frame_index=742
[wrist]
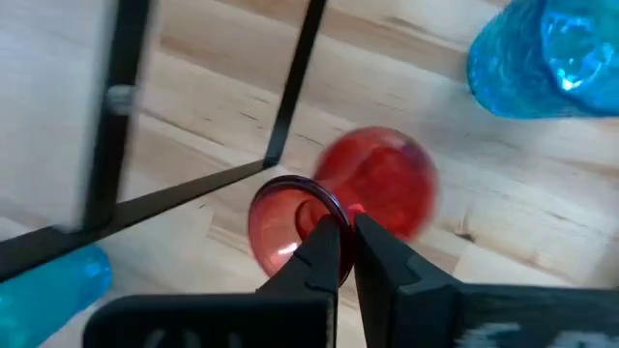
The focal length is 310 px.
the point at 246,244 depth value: 23.2 cm
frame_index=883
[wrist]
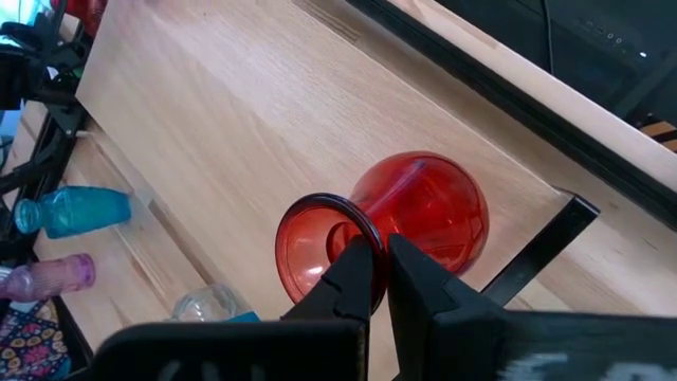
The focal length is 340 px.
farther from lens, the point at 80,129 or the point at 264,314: the point at 80,129
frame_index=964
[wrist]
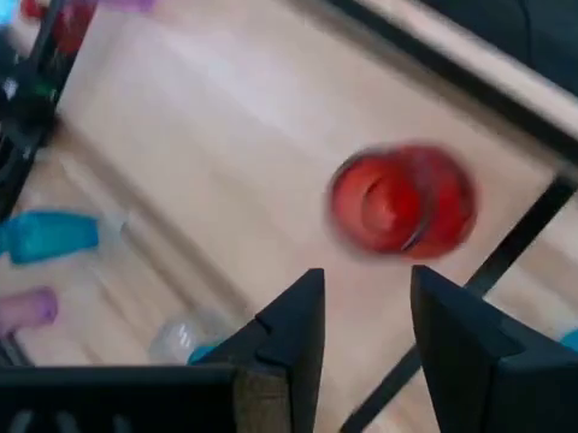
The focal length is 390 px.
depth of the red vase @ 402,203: 15.5 cm
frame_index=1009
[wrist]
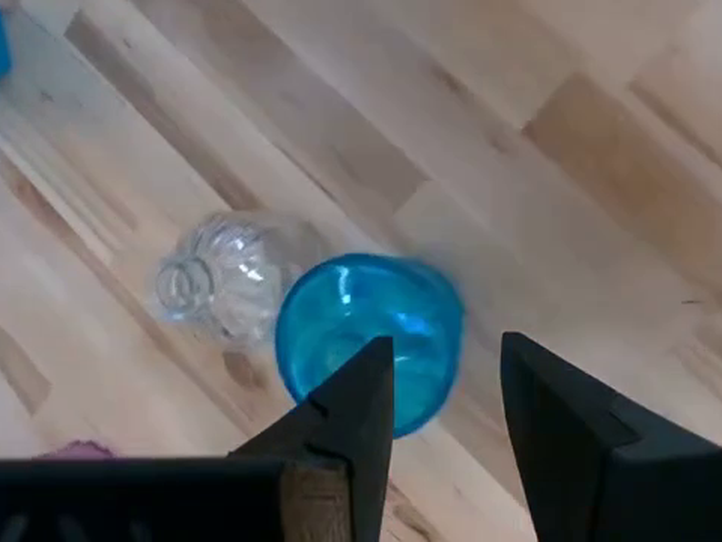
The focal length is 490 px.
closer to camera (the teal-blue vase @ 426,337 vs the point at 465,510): the teal-blue vase @ 426,337
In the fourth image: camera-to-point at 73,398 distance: 33.9 cm
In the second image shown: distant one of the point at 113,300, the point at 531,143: the point at 113,300
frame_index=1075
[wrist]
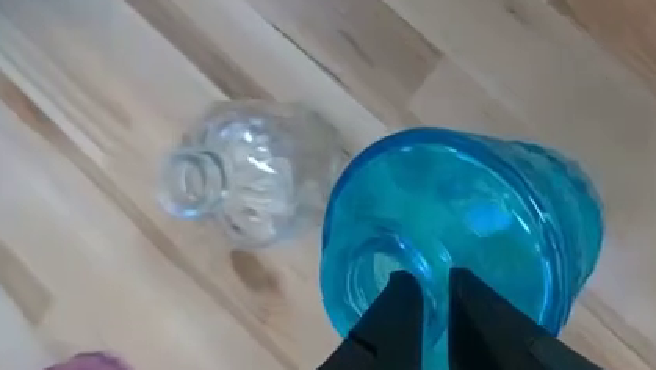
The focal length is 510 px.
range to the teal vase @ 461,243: 11.0 cm
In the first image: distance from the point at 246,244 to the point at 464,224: 15.1 cm
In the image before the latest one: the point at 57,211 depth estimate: 32.9 cm
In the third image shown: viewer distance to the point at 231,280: 31.4 cm
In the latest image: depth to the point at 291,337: 28.2 cm
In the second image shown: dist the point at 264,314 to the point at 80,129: 55.8 cm
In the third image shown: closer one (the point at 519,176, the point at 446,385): the point at 446,385
